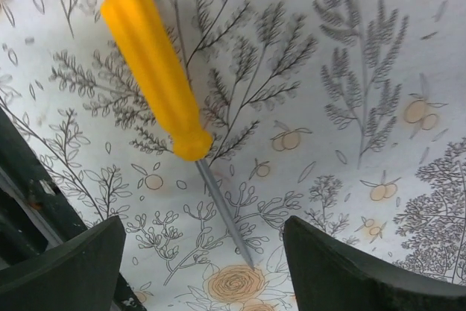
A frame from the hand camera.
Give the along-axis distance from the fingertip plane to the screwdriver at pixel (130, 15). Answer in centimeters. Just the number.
2.5
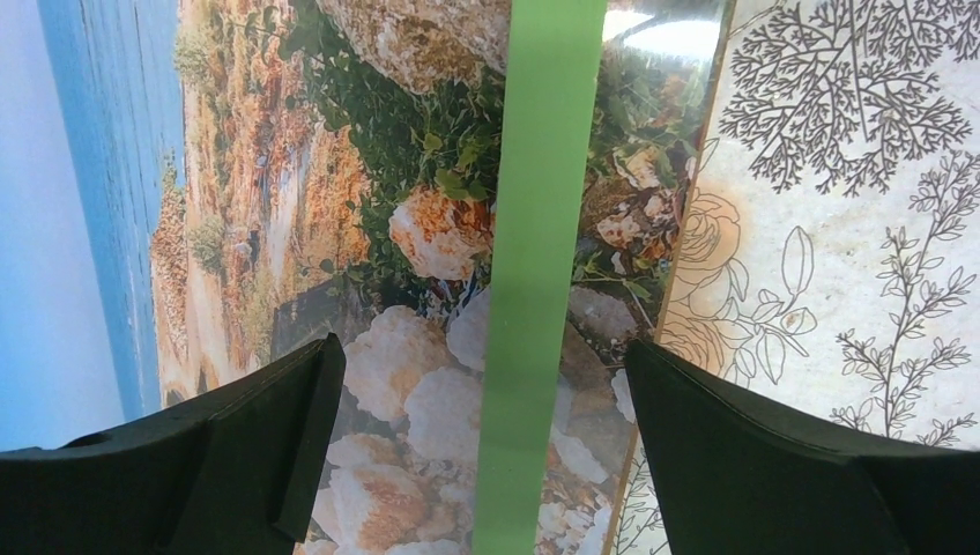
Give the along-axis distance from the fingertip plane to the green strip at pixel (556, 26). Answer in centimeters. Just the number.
3.0
